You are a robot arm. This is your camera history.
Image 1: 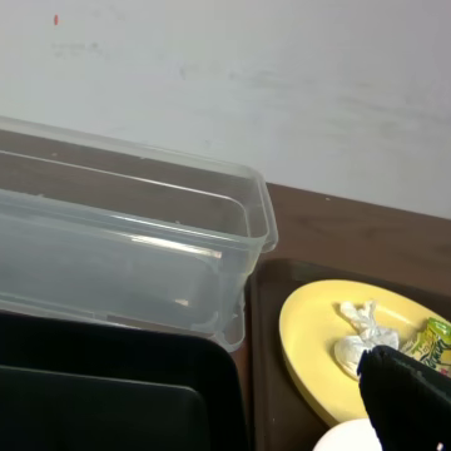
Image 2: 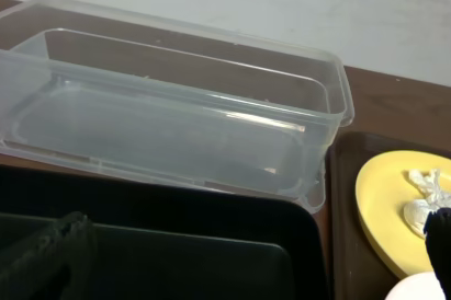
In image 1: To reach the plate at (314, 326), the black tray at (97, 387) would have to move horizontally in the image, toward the right.
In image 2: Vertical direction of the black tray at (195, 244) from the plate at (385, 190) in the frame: down
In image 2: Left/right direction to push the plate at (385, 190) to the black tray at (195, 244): left.
